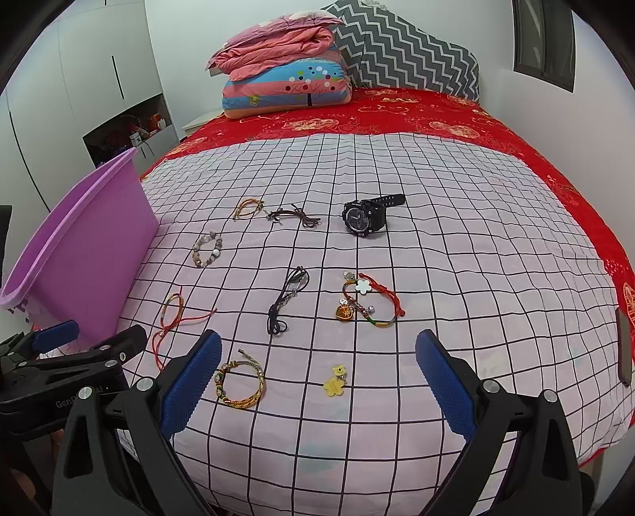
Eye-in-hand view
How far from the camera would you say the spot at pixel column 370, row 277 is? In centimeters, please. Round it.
31 cm.
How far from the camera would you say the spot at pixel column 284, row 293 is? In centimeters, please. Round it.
31 cm.
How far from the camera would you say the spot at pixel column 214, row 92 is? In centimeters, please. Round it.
160 cm.
